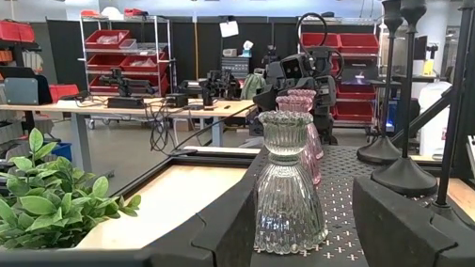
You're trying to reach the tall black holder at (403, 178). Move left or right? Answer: Right
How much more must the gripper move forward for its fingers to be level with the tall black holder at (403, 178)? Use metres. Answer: 0.205 metres
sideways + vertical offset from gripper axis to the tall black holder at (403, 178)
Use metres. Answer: 0.126 metres right, 0.100 metres down
